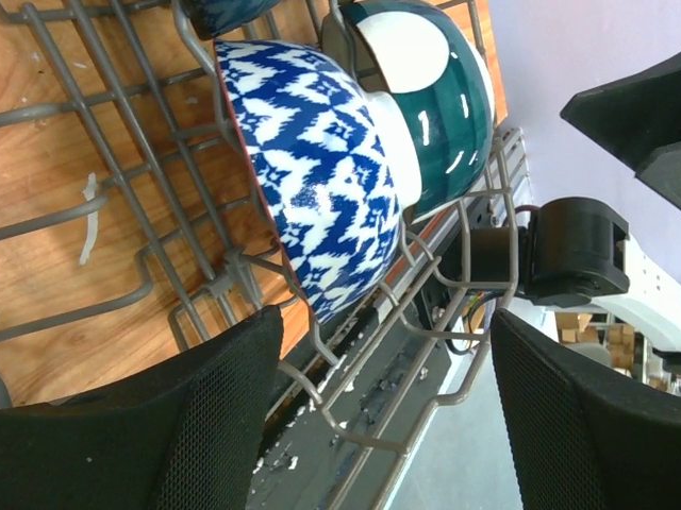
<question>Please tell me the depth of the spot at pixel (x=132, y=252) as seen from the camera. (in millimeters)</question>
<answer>192 millimeters.</answer>
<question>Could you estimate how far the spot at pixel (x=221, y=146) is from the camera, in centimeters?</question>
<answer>22.5 centimeters.</answer>
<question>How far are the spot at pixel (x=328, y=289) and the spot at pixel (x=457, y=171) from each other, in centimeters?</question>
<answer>9.3 centimeters.</answer>
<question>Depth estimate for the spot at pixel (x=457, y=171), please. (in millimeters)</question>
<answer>211 millimeters.</answer>
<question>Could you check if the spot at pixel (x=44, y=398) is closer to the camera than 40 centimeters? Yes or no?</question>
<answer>Yes.</answer>
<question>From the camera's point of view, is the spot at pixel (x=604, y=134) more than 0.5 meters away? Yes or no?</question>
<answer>No.</answer>
